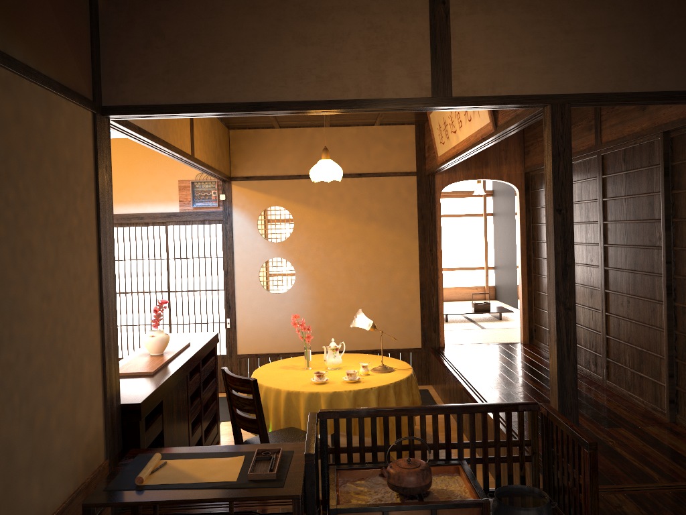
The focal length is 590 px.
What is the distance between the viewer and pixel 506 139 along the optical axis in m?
6.91

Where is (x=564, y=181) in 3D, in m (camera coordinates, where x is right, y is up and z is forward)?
(1.12, 0.30, 3.01)

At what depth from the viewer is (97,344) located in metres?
2.84

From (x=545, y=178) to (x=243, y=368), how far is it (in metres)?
4.73

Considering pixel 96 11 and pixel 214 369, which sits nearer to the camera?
pixel 96 11

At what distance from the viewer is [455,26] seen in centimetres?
299

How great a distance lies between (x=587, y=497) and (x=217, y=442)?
3.52 meters

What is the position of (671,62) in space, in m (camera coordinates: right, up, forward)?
(1.67, 0.90, 3.02)

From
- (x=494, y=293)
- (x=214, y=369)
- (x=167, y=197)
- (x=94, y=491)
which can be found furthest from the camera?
(x=494, y=293)

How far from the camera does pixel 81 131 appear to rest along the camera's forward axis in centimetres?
273

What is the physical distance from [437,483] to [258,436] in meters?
1.66

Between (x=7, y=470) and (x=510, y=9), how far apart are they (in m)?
2.95

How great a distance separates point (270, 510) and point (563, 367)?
1.65 meters

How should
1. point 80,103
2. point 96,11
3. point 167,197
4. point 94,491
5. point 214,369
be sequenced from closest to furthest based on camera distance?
point 94,491
point 80,103
point 96,11
point 214,369
point 167,197

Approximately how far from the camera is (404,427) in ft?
14.7

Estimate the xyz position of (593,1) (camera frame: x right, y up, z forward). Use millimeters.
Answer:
(1271, 1208, 3008)

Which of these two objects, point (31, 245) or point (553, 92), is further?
point (553, 92)

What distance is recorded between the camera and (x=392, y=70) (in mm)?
2990

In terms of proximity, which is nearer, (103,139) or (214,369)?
(103,139)

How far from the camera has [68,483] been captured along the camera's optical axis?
2490 mm

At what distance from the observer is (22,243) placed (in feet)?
7.14

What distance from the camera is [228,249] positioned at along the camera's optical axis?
685 centimetres

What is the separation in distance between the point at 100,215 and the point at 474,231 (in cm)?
1337
